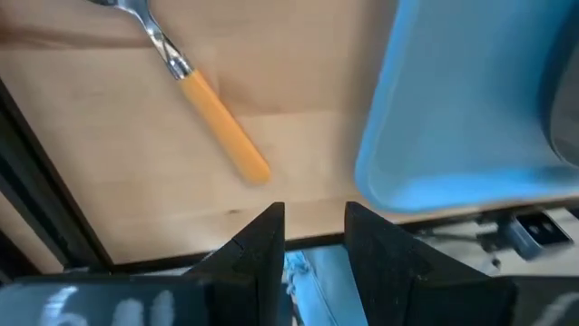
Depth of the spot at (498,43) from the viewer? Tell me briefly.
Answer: Approximately 19.0 cm.
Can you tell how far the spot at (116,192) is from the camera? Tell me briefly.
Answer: Looks like 20.8 cm.
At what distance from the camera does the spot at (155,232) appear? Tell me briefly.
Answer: Roughly 24.2 cm.
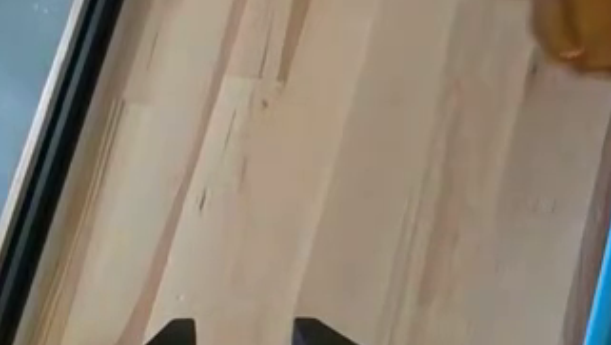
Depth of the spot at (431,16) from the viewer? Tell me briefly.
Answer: Approximately 40.3 cm.
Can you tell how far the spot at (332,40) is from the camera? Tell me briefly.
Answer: Looks like 41.2 cm.
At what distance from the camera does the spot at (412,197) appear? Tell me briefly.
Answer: Roughly 37.0 cm.
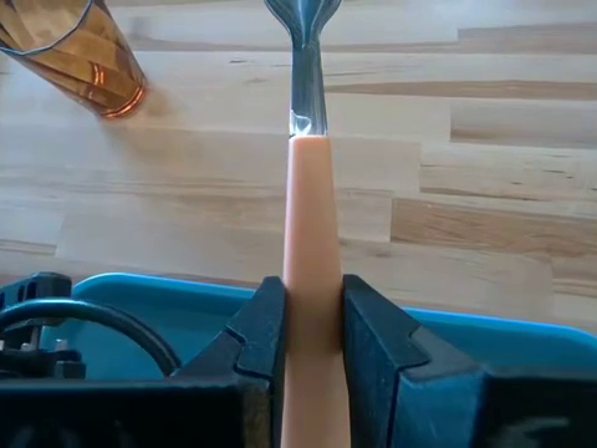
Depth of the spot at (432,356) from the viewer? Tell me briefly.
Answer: Approximately 6.7 cm.
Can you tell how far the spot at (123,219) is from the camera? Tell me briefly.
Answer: Looks like 36.2 cm.
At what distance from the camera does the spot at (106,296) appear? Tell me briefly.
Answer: Roughly 33.2 cm.
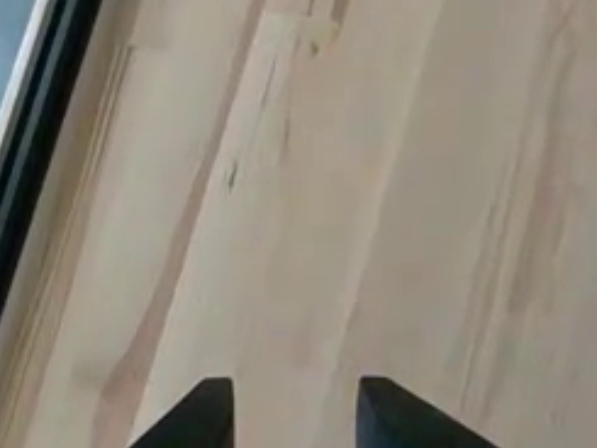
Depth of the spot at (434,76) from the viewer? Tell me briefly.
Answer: Approximately 37.8 cm.
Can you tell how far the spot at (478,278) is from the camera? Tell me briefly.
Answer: Looks like 35.1 cm.
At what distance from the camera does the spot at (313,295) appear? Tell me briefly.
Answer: Roughly 37.0 cm.
